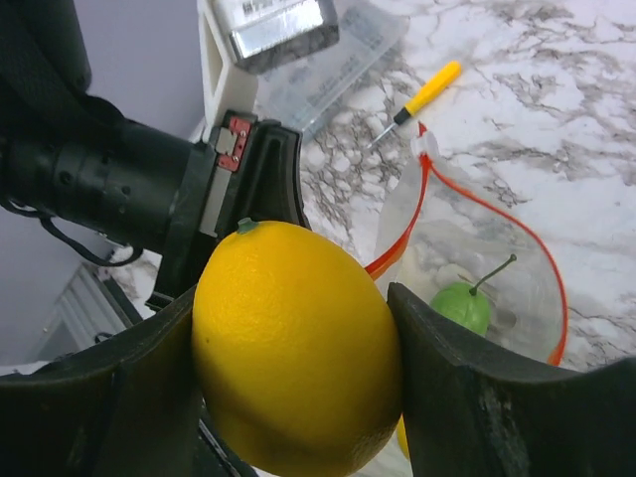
[INFO] range to pixel 423,267 (inches): 16.6
[INFO] closer one (pixel 165,62, pixel 257,168): pixel 257,168
[INFO] camera depth of pixel 289,207 (inches): 6.6
